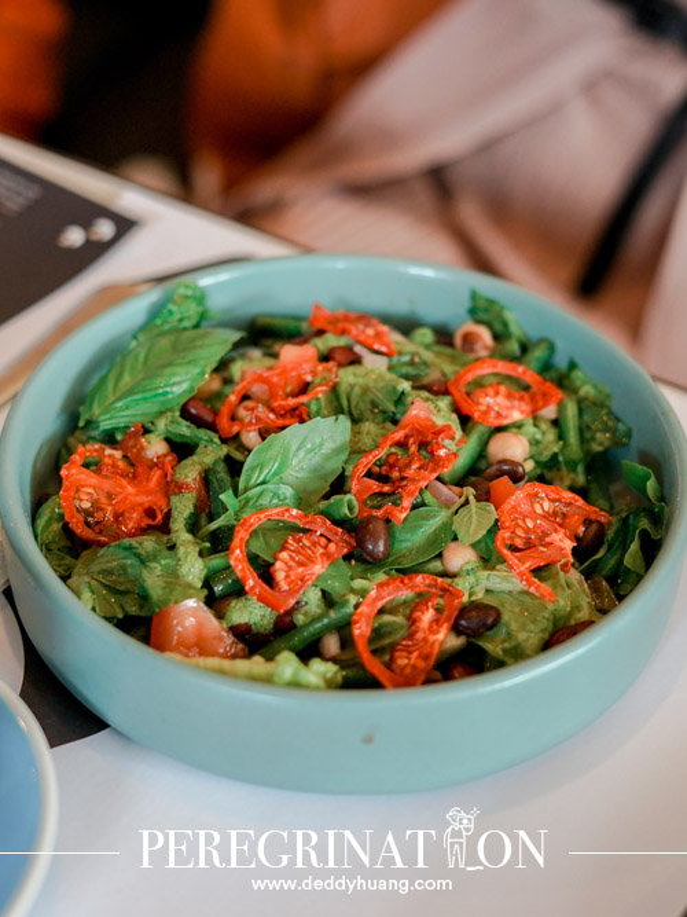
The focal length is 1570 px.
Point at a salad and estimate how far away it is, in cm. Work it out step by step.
Pixel: (348, 496)
Edge pixels: (46, 496), (661, 507)
Apparent size = √((661 − 46)² + (507 − 496)²) = 615 px
Real size ≈ 18.8 cm
Distance = focal length × real size / apparent size = 1570 × 18.8 / 615 = 48.0 cm
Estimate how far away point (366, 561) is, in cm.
46.1
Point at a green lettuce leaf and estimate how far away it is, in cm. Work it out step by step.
Pixel: (272, 670)
Edge pixels: (166, 655), (341, 677)
Apparent size = √((341 − 166)² + (677 − 655)²) = 176 px
Real size ≈ 4.7 cm
Distance = focal length × real size / apparent size = 1570 × 4.7 / 176 = 41.9 cm
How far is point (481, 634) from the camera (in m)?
0.441
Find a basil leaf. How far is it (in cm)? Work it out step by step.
Pixel: (154, 377)
Edge pixels: (79, 422), (239, 332)
Apparent size = √((239 − 79)² + (422 − 332)²) = 184 px
Real size ≈ 6.1 cm
Distance = focal length × real size / apparent size = 1570 × 6.1 / 184 = 52.0 cm
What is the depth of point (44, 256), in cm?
61.3
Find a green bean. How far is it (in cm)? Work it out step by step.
Pixel: (311, 630)
Edge pixels: (258, 655), (352, 608)
Apparent size = √((352 − 258)² + (655 − 608)²) = 105 px
Real size ≈ 2.9 cm
Distance = focal length × real size / apparent size = 1570 × 2.9 / 105 = 43.4 cm
